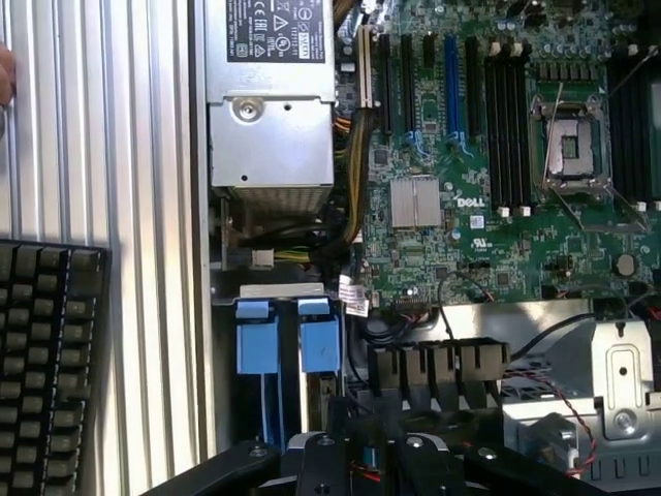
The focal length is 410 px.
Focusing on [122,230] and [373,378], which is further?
[122,230]

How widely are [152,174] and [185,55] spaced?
0.114 m

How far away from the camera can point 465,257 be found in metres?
0.364

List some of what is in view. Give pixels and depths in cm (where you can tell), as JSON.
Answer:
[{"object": "black keyboard", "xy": [46, 351], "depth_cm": 31.4}, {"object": "disk wire", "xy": [371, 476]}]

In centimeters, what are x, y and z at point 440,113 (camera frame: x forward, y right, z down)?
(36.6, 10.0, -12.6)

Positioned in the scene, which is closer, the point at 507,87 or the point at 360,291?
the point at 360,291

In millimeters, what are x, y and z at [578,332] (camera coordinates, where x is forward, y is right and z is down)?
(304, 188, 60)

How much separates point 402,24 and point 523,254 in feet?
0.774

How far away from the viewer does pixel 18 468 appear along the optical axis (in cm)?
31.1

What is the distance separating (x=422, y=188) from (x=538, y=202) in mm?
114

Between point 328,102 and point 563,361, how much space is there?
270mm

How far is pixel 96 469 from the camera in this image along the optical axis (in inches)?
13.83

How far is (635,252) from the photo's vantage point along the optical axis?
38.2cm

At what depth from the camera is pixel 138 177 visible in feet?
1.188

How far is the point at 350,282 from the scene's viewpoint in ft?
0.983

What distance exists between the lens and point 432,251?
0.361 meters

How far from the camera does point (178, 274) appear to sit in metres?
0.364

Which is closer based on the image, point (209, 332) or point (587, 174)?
point (209, 332)
